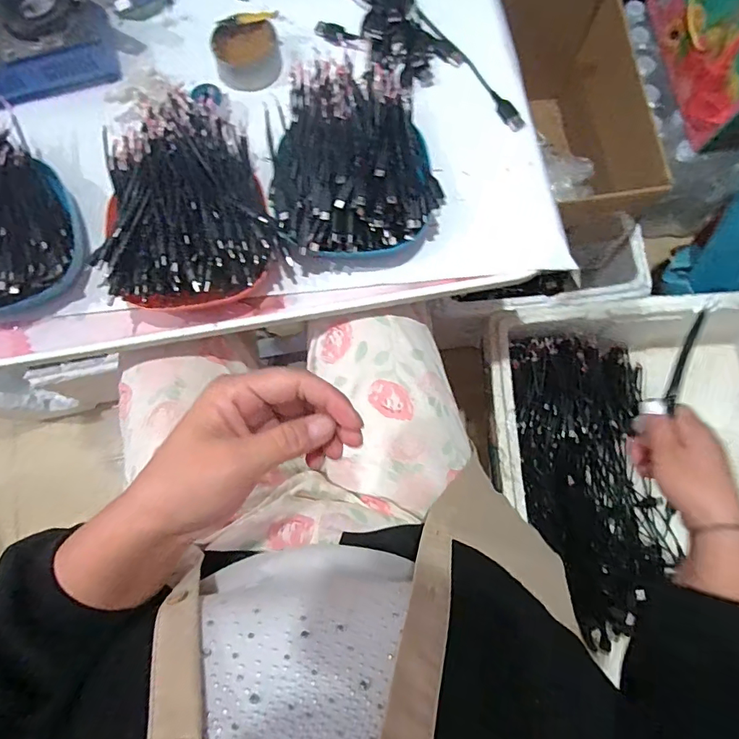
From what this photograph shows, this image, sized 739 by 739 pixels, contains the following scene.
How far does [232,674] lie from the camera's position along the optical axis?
0.23 m

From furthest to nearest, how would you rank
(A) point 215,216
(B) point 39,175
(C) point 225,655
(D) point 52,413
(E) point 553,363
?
(D) point 52,413, (E) point 553,363, (B) point 39,175, (A) point 215,216, (C) point 225,655

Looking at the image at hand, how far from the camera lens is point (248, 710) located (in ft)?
0.71

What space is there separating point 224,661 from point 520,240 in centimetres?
38.9

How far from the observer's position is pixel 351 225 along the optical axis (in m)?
0.38

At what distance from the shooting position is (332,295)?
42.7 centimetres

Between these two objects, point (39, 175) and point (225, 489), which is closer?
point (225, 489)

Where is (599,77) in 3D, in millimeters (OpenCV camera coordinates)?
(366, -464, 744)

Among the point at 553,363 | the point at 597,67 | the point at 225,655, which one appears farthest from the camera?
the point at 597,67

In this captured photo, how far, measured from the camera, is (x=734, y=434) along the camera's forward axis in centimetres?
73.8

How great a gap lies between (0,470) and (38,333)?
69.2cm

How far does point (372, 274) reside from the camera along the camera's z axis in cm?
42.9

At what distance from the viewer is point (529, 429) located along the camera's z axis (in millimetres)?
664

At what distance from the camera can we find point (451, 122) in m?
0.46

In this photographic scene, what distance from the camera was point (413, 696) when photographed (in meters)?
0.22

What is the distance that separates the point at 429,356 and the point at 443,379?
1.09 inches

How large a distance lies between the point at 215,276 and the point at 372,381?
0.17 metres

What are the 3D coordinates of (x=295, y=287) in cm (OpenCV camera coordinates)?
(-6.6, -7.4, 42.3)

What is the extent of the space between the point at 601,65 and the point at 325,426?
2.614 feet

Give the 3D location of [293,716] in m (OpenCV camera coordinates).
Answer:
(-0.034, 0.157, 0.215)

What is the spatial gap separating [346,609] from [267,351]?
2.056ft

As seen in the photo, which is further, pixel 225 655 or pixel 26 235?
pixel 26 235

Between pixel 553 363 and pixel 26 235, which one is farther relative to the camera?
pixel 553 363
